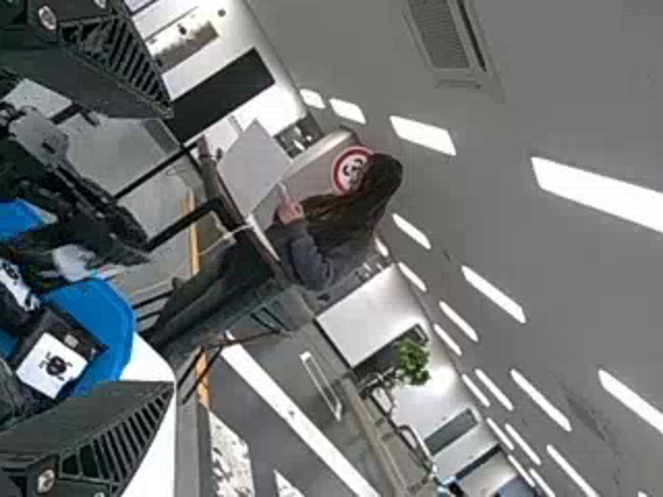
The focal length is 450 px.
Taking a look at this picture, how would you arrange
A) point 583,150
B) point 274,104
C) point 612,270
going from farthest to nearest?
point 274,104
point 612,270
point 583,150

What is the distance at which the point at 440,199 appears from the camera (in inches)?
200.03

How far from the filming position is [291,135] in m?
7.892

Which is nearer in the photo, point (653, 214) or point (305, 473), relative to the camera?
point (653, 214)

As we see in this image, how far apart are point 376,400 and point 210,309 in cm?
701.6

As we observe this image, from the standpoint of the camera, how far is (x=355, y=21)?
427.3 centimetres

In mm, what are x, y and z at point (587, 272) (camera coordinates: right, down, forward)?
(1918, 179, 3326)

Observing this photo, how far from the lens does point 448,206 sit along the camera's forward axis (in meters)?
4.983

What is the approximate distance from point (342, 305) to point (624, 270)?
20.122 feet

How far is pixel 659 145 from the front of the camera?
2118mm

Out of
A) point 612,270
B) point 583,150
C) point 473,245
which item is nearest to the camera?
point 583,150

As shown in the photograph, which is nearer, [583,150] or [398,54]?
[583,150]

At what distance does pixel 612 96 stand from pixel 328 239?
163.2 centimetres

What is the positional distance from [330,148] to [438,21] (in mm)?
3646

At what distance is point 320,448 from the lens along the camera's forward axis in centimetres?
439.7

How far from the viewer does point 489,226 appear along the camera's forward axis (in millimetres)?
4361

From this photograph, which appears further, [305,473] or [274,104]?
[274,104]

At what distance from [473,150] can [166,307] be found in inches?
115.10

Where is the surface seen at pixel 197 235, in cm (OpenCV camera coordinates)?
(-147.9, -14.9, 501.0)

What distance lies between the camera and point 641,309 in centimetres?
300.1

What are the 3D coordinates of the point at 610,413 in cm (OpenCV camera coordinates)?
(271.8, 160.9, 431.7)

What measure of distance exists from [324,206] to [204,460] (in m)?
1.476

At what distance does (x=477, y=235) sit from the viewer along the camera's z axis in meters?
4.741
